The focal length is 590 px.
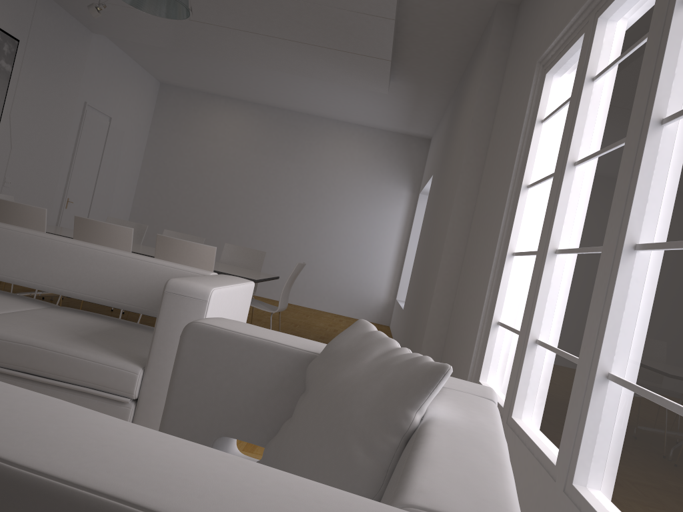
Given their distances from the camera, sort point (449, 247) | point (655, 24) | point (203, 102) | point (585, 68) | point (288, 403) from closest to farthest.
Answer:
point (288, 403)
point (655, 24)
point (585, 68)
point (449, 247)
point (203, 102)

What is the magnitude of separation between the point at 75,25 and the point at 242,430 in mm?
7825

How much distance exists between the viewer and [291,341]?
146 cm

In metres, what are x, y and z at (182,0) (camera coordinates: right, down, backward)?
(-0.89, -1.36, -3.30)

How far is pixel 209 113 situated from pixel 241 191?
1.59 meters

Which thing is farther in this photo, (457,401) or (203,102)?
(203,102)

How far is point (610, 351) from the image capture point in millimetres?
1849

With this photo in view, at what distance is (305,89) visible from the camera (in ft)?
30.6

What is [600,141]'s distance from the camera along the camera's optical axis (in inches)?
94.9

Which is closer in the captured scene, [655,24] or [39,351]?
[655,24]

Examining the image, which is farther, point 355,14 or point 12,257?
point 355,14

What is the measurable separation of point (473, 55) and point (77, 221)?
424 cm

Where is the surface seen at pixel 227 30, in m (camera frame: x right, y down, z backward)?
(-1.31, -2.46, -6.83)

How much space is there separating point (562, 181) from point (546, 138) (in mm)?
730

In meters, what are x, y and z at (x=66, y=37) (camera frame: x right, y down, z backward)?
(-3.53, -2.65, -7.59)

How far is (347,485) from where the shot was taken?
3.21ft

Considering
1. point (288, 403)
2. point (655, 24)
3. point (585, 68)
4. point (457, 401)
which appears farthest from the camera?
point (585, 68)

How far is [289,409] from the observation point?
4.57ft

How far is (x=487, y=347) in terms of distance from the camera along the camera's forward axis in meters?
3.44

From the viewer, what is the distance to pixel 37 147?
7.50 metres

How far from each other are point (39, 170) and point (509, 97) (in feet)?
19.9

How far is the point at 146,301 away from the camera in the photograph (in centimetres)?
279

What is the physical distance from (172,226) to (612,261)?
393 inches
